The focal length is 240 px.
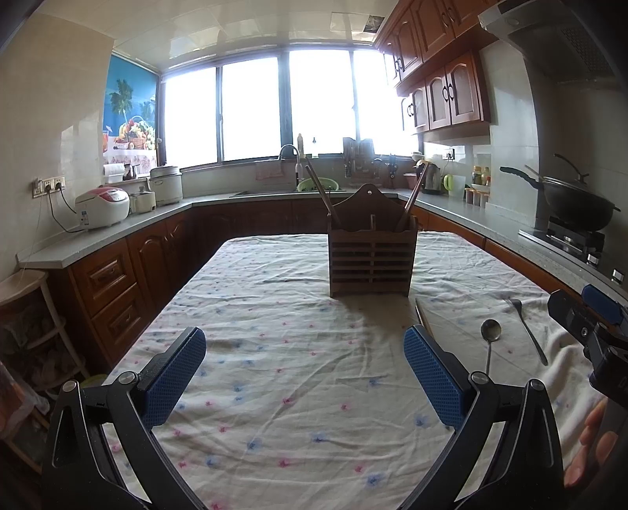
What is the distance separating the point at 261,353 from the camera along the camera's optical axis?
281mm

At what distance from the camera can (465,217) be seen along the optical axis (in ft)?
2.550

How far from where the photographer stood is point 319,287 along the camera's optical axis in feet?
1.441

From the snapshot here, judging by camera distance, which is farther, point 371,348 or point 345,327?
point 345,327

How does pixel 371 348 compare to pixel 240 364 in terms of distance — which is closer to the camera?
pixel 240 364

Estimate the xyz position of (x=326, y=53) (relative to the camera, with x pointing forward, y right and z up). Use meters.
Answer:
(1.756, 0.243, 2.021)

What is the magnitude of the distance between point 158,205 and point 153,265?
0.666m

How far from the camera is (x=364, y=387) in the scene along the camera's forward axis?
0.222 metres

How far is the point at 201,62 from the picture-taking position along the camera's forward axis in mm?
1732

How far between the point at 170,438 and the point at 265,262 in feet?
1.463

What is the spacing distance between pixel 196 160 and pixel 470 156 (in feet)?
7.979

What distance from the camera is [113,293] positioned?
0.808m

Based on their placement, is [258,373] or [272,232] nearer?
[258,373]

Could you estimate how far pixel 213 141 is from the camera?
2.099 metres

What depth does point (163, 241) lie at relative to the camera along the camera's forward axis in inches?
48.78

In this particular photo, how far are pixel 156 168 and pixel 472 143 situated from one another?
230.4cm

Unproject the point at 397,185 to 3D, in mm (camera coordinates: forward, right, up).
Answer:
(1852, 793, 597)
